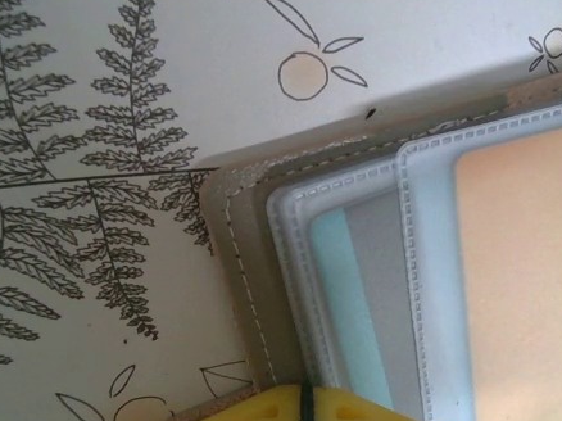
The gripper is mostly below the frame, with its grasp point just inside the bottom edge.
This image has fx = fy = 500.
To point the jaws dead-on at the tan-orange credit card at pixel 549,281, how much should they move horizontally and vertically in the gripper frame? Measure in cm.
right 4.8, then up 2.0

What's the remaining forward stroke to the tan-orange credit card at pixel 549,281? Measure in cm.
1.4

